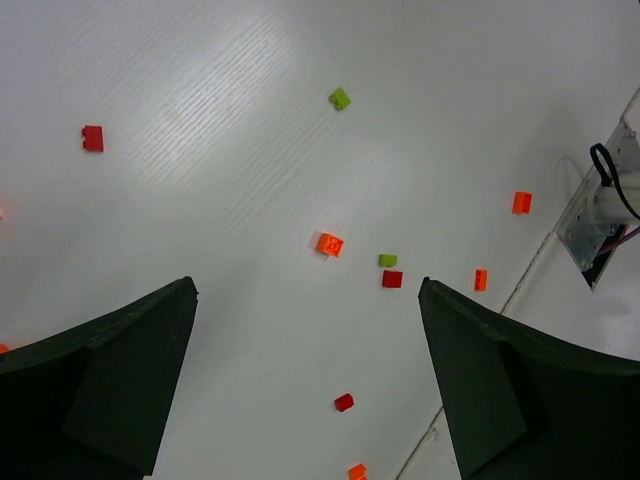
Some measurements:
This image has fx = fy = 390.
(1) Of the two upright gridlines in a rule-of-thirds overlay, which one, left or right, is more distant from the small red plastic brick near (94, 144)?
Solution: right
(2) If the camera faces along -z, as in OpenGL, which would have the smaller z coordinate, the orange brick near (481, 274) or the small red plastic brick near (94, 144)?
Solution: the orange brick
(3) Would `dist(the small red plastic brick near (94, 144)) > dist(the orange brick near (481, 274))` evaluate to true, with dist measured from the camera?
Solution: no
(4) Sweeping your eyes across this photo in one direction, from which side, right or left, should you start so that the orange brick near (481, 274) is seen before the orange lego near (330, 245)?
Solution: right
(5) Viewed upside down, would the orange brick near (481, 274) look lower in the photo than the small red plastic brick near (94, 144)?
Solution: no
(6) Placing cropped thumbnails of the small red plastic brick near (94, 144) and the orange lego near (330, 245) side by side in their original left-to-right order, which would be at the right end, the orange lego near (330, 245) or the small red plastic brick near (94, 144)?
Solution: the orange lego
